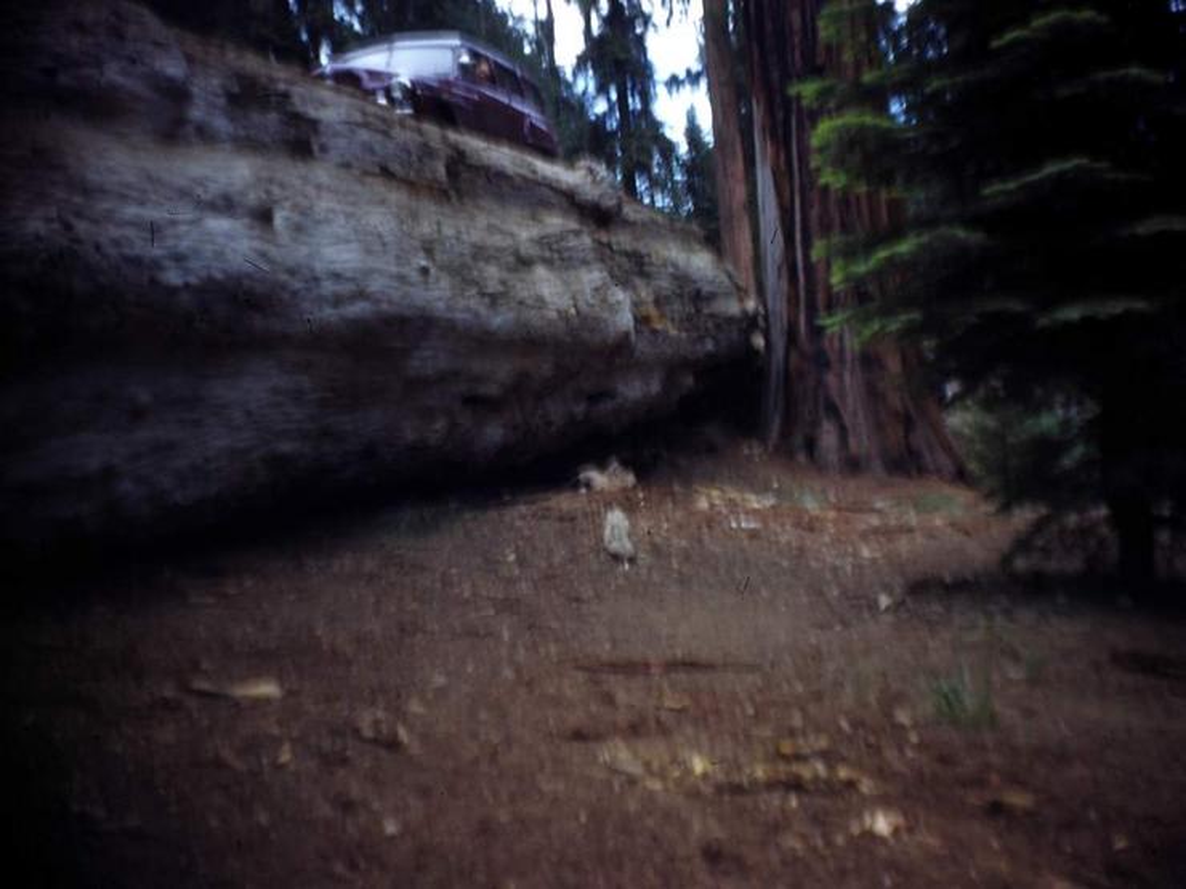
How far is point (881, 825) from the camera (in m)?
2.715
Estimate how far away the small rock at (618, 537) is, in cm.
614.5
